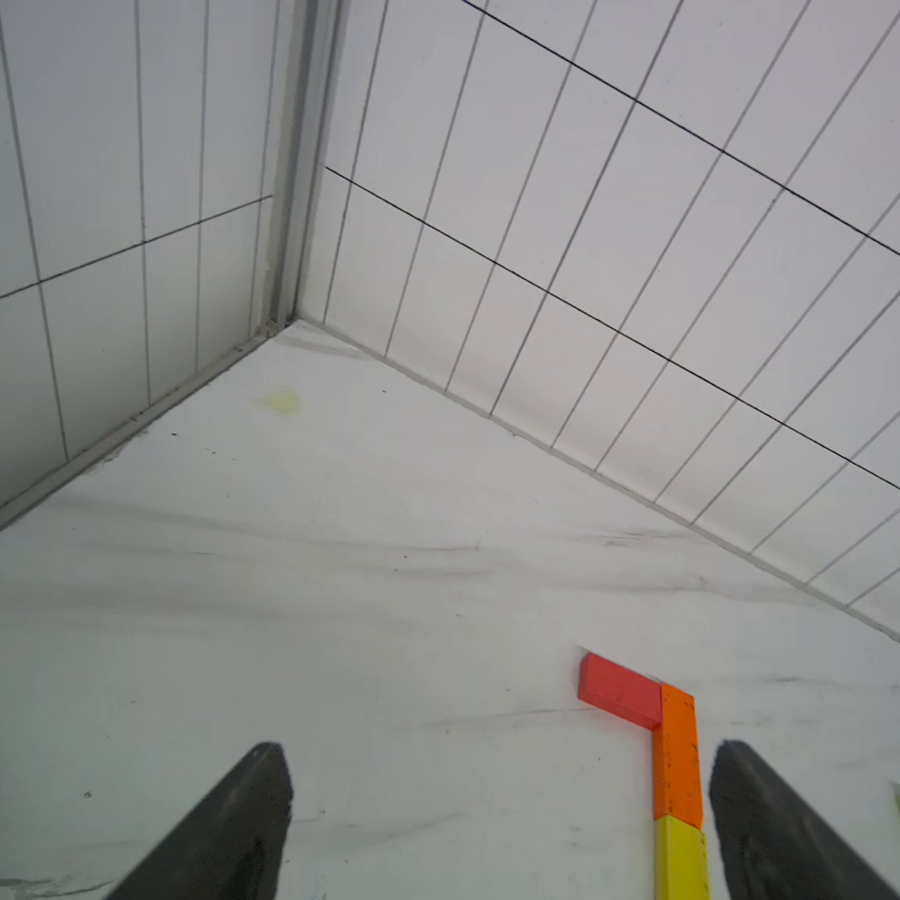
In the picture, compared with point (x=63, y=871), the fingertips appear higher.
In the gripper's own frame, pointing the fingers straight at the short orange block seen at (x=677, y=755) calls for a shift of 5.0 in right and 9.3 in down.
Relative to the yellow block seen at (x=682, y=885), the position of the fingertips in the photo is higher.
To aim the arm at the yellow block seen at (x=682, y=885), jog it 4.4 in right and 9.8 in down.
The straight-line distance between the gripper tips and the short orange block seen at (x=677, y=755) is 12.6 in.
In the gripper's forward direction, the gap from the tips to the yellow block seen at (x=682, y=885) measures 4.2 in.
